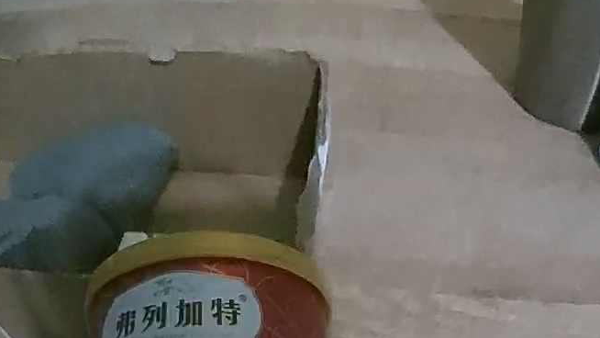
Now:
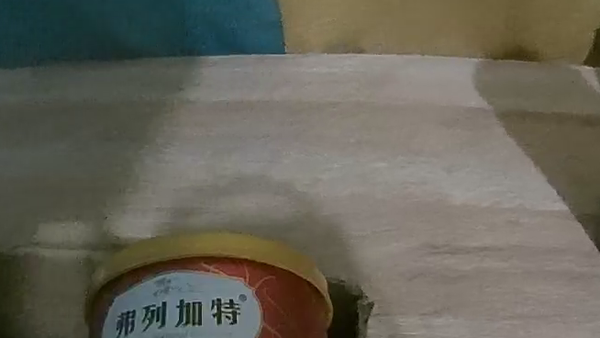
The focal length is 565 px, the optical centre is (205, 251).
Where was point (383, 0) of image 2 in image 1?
out of view
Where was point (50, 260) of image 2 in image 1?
[90, 55]
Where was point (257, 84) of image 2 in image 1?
out of view
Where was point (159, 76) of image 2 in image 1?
out of view
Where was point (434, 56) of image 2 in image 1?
out of view
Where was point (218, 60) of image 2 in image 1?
out of view
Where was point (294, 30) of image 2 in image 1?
out of view
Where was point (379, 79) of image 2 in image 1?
out of view
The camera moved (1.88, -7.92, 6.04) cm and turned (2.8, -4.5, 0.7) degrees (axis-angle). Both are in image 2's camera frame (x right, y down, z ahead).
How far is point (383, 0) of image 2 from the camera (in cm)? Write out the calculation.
Same point in image 1: out of view, so can't triangulate
Depth by eye ≈ 35.7 cm
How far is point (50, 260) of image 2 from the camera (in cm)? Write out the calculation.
Same point in image 1: (90, 55)
Lens distortion: too large to triangulate
Depth by eye ≈ 18.8 cm
